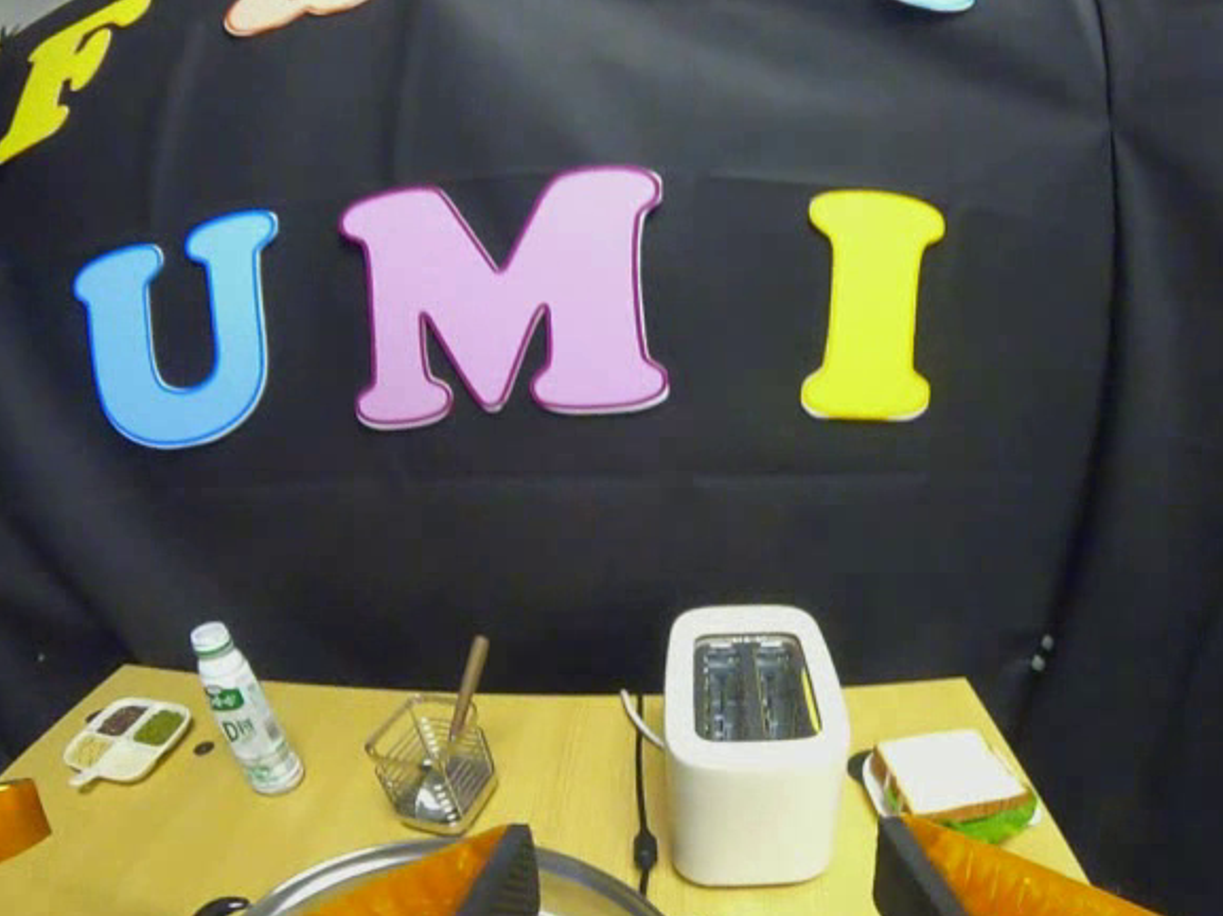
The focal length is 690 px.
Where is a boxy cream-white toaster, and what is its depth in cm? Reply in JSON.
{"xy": [753, 694], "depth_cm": 48.5}
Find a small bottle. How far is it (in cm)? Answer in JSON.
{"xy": [263, 751], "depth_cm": 54.3}
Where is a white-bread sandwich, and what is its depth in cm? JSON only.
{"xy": [942, 772], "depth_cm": 51.6}
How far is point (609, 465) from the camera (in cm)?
80.9
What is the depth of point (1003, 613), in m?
0.96
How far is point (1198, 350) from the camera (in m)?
0.70
